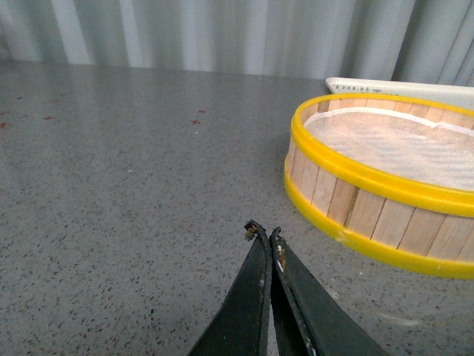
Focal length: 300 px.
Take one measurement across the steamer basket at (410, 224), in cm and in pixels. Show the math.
Physical span ≈ 13.0 cm
Edge pixels: (284, 182), (449, 187)
Apparent span = √((449 - 284)² + (187 - 182)²) = 165 px
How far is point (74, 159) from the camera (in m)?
0.321
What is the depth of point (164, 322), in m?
0.167
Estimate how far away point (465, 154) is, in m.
0.311
